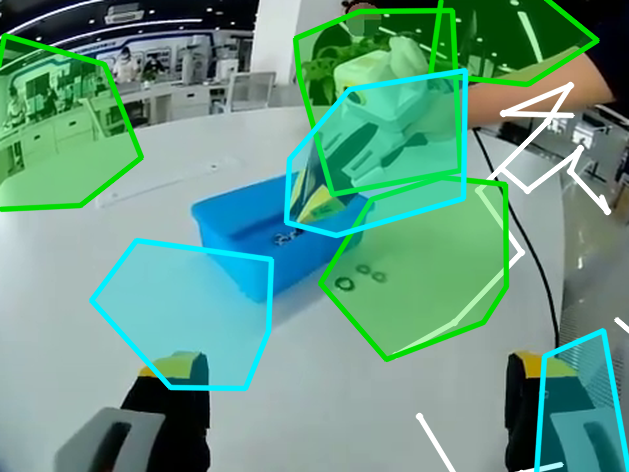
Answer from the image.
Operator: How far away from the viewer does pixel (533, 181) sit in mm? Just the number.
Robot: 681
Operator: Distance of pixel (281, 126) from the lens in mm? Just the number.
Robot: 830
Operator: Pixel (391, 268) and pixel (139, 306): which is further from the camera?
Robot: pixel (391, 268)
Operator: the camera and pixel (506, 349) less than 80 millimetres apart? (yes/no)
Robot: no
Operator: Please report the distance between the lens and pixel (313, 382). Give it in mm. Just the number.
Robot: 177
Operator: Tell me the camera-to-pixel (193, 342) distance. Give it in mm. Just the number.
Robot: 194
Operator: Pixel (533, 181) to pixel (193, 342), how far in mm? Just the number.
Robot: 978
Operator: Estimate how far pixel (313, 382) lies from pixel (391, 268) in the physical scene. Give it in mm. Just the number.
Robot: 157
